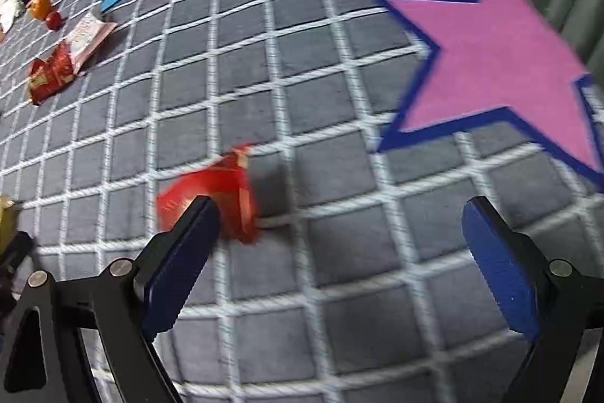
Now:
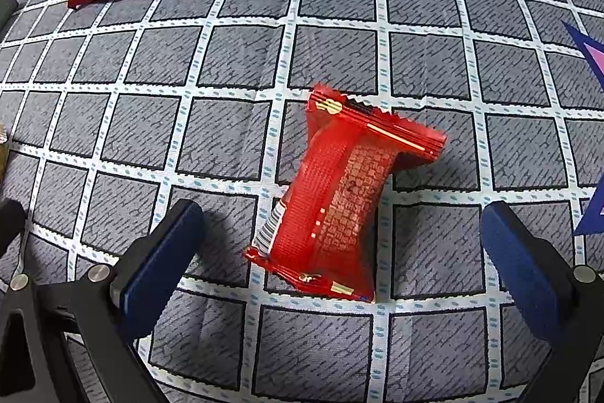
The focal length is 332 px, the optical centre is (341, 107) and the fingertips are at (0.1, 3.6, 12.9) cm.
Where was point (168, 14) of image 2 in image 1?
[93, 90]
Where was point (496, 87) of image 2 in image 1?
[294, 64]
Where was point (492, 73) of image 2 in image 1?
[291, 55]
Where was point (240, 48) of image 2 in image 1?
[132, 98]
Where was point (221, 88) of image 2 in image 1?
[125, 125]
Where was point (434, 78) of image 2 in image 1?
[246, 74]
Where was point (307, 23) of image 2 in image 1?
[167, 68]
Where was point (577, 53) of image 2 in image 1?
[378, 10]
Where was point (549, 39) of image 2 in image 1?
[348, 9]
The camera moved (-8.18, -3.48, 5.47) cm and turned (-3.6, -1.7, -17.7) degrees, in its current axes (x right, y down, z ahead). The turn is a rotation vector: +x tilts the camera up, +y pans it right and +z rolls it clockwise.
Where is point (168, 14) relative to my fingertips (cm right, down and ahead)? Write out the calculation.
Same point in image 1: (93, 90)
Lens distortion: too large to triangulate
Depth: about 15.7 cm
Right of the camera: about -9.3 cm
Down from the camera: about -5.0 cm
From the fingertips = (right, down, depth) - fingertips = (-9.3, -5.0, 15.7) - (0.1, 3.6, 12.9) = (-9.4, -8.6, 2.8) cm
Would closing now pinch that exact spot? no
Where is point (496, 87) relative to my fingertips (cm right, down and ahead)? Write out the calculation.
Same point in image 1: (294, 64)
Lens distortion: too large to triangulate
Depth: about 13.8 cm
Right of the camera: about 7.0 cm
Down from the camera: about -0.9 cm
From the fingertips = (right, down, depth) - fingertips = (7.0, -0.9, 13.8) - (0.1, 3.6, 12.9) = (6.9, -4.5, 0.9) cm
Would closing now pinch that exact spot? no
